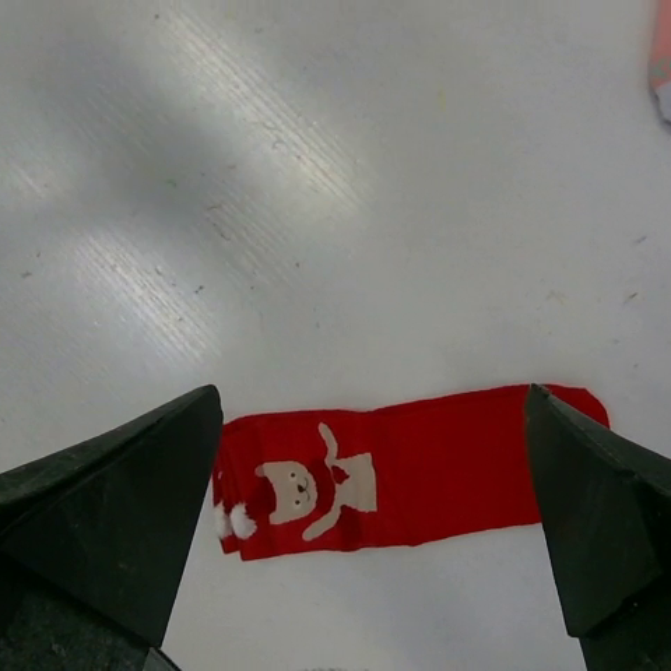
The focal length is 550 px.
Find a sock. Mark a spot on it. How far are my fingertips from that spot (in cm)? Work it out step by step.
Where the fingertips would meet: pixel (370, 401), depth ≈ 14.9 cm
Sock: pixel (424, 471), depth ≈ 33.3 cm
Forward = object depth − fingertip depth = 33.3 − 14.9 = 18.4 cm
Right of the fingertips ≈ 2.6 cm
Down from the fingertips ≈ 6.6 cm
Distance = √(forward² + right² + down²) = √(18.4² + 2.6² + 6.6²) = 19.7 cm
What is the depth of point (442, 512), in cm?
33.5
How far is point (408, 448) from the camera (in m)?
0.333
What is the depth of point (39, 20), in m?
0.338
